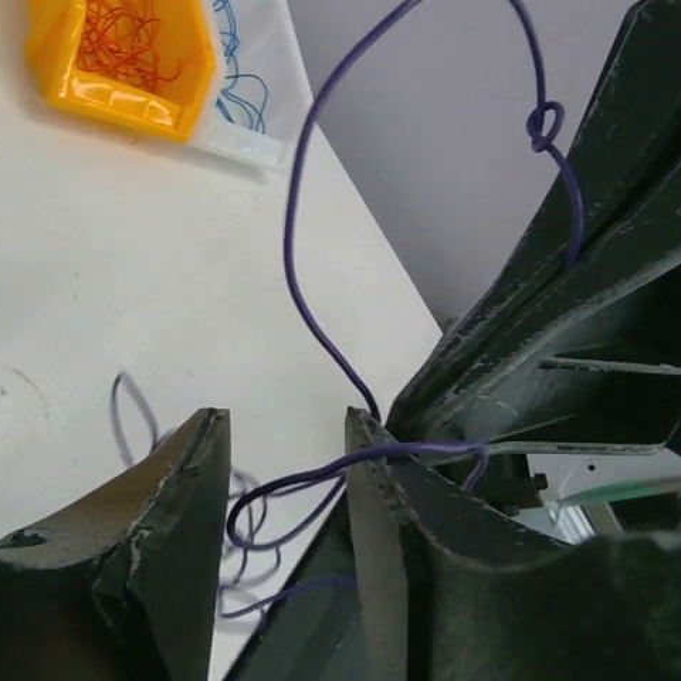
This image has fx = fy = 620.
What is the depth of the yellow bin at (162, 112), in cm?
45.5
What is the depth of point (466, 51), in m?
0.67
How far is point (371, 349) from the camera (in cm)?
64.7
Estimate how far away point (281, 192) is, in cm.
62.4
